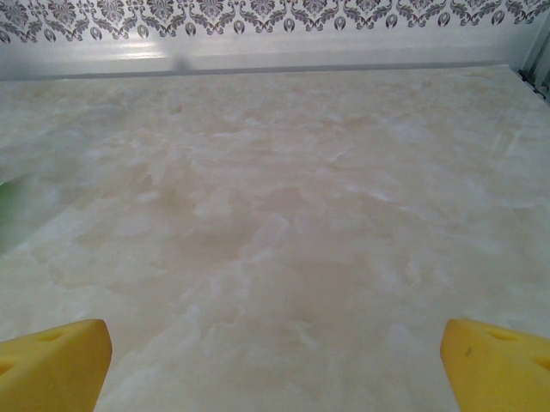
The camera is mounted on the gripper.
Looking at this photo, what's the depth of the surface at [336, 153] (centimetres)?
Roughly 28.8 cm.
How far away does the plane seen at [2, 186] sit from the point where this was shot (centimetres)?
It's 28.0 cm away.
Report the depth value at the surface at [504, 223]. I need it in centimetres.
Roughly 22.6 cm from the viewpoint.
